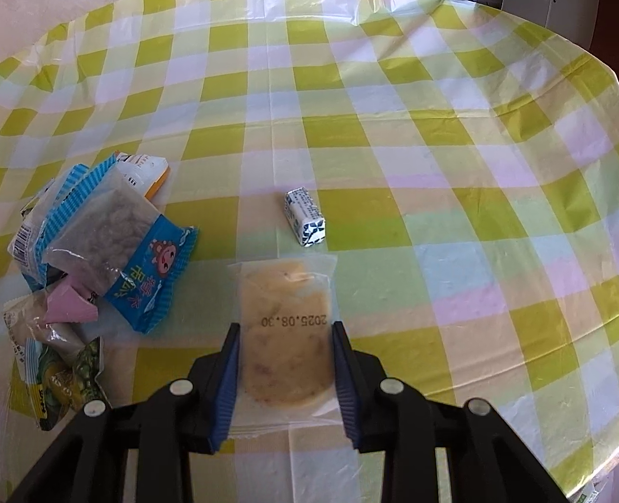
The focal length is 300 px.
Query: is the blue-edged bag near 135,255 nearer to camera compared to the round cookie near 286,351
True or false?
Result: false
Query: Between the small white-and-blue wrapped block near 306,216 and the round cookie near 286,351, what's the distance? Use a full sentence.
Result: In the real scene, the small white-and-blue wrapped block near 306,216 and the round cookie near 286,351 are separated by 8.6 cm, point to point.
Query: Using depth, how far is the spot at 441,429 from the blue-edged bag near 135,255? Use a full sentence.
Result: The real-world distance between the spot at 441,429 and the blue-edged bag near 135,255 is approximately 15.1 cm.
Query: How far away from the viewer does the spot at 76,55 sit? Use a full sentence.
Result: The camera is separated from the spot at 76,55 by 28.6 cm.
